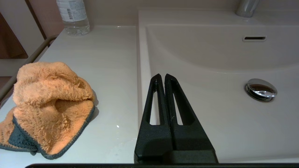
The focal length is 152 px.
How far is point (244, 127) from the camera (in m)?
0.296
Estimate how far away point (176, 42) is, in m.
0.388
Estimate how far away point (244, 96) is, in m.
0.358
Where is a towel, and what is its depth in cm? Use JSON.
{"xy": [50, 105], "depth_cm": 20.1}
